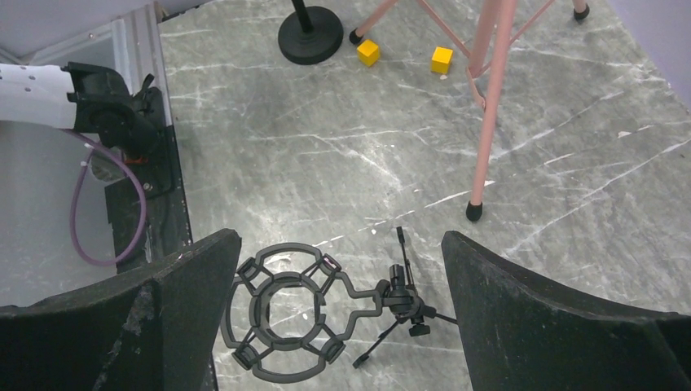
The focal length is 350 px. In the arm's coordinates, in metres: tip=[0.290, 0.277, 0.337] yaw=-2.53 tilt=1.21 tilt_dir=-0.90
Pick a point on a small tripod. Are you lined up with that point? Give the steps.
Small tripod: pixel (402, 299)
Where the gripper would land, going straight down: (387, 290)
Gap right in the image ≈ 0.023 m
Gap up in the image ≈ -0.020 m
Image right, in the arm's axes = (cos(yaw), sin(yaw)) = (cos(-2.53), sin(-2.53)) = (-0.819, -0.574)
Image up, in the arm's axes = (-sin(yaw), cos(yaw)) = (0.574, -0.819)
Move = gap right * image right + gap up * image up = 0.023 * (-0.819, -0.574) + (-0.020) * (0.574, -0.819) = (-0.030, 0.003) m
Goal = tip + move = (0.290, 0.277) + (-0.030, 0.003) = (0.260, 0.280) m
Distance to move = sqrt((-0.030)^2 + 0.003^2) = 0.030 m
Lined up (within 0.02 m)? 0.030 >= 0.02, so no
